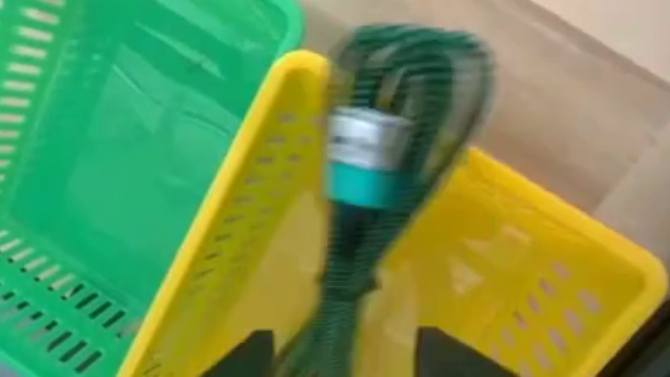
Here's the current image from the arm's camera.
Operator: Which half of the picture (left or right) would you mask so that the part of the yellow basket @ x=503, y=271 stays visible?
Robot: left
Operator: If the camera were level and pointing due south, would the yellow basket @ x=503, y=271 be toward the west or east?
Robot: west
